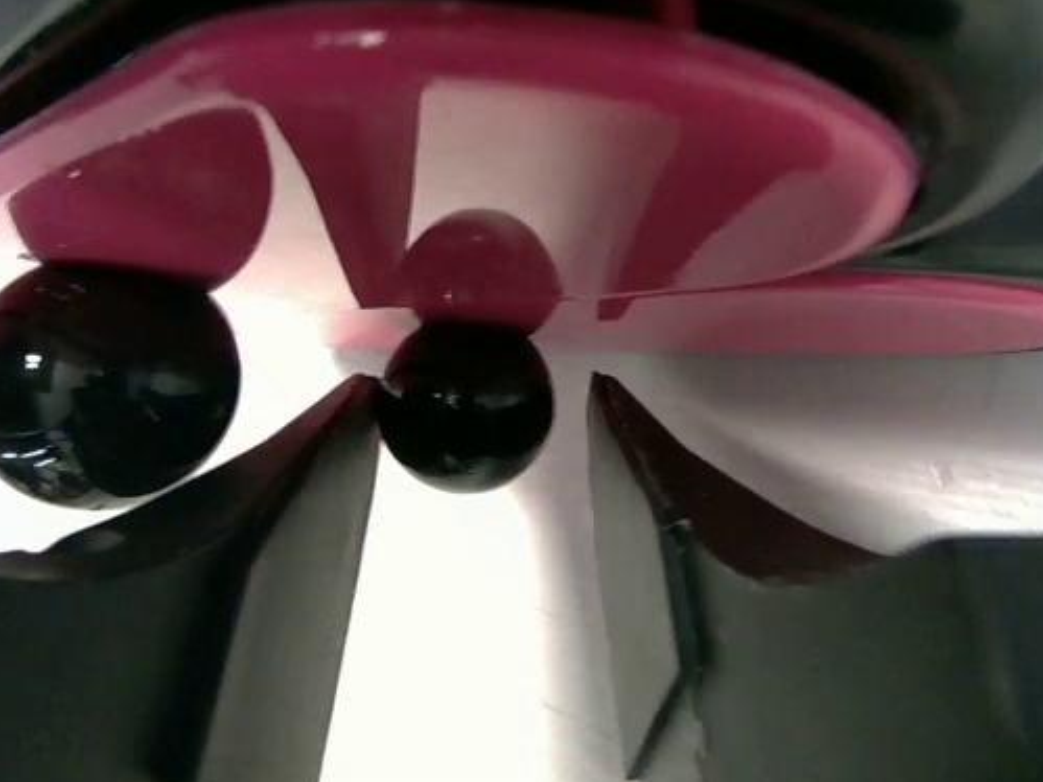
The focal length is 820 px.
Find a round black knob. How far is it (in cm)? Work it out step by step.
Position in the image: (97, 392)
Endpoints: (81, 507), (114, 271)
Span in the image = sqrt((114 - 81)**2 + (507 - 271)**2) = 238 px
True span ~ 2.7 cm
Distance from the camera = focal length * true span / span in the image = 820 * 2.7 / 238 = 9.3 cm
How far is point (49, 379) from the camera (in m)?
0.086
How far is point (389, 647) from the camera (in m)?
0.192
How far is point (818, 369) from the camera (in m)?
0.133
